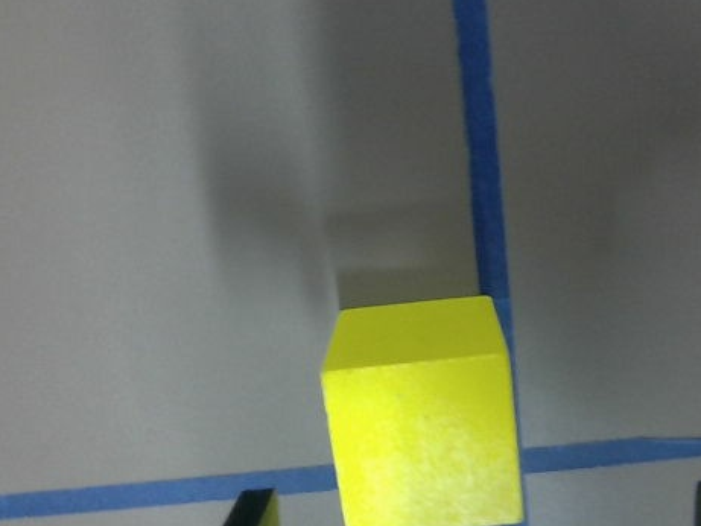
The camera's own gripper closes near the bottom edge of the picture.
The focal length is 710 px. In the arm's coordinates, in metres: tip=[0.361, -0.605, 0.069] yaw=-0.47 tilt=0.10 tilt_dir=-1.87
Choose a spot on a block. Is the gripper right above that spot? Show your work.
Block: pixel (415, 373)
Where the gripper would land: (473, 443)
Offset right in the picture ≈ -0.015 m
Offset up in the picture ≈ 0.020 m
Picture right, in the arm's axes = (cos(yaw), sin(yaw)) = (cos(-0.47), sin(-0.47)) = (0.892, -0.453)
Picture up, in the arm's axes = (-sin(yaw), cos(yaw)) = (0.453, 0.892)
Move = offset right * picture right + offset up * picture up = -0.015 * (0.892, -0.453) + 0.020 * (0.453, 0.892) = (-0.004, 0.025) m
Target = tip + move = (0.361, -0.605) + (-0.004, 0.025) = (0.357, -0.580) m
Distance to move = sqrt((-0.004)^2 + 0.025^2) = 0.025 m
Lined up (within 0.02 m)? 0.025 >= 0.02, so no
